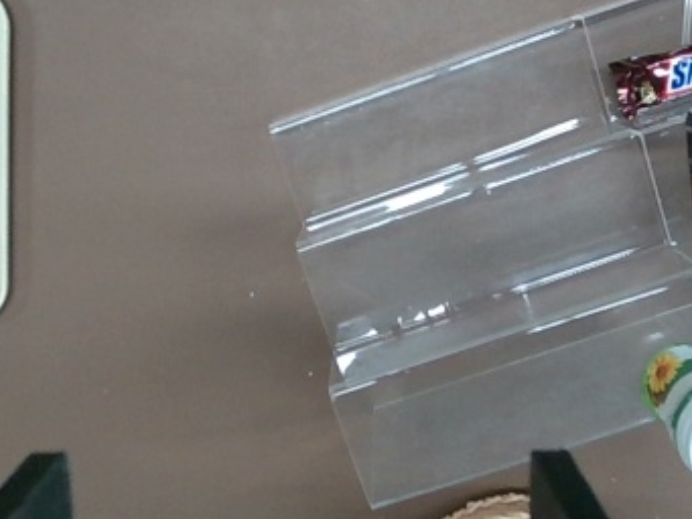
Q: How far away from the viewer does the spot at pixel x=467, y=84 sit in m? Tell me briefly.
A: Estimated at 0.554 m.
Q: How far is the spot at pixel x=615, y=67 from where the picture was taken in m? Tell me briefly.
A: The depth is 0.515 m.
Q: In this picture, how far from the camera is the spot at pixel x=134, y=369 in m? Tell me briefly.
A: That's 0.626 m.
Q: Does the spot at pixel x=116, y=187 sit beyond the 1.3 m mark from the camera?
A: no
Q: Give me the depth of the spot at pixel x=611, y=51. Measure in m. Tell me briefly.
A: 0.543 m, roughly.
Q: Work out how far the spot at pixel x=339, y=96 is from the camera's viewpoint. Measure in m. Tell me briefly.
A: It's roughly 0.564 m from the lens.
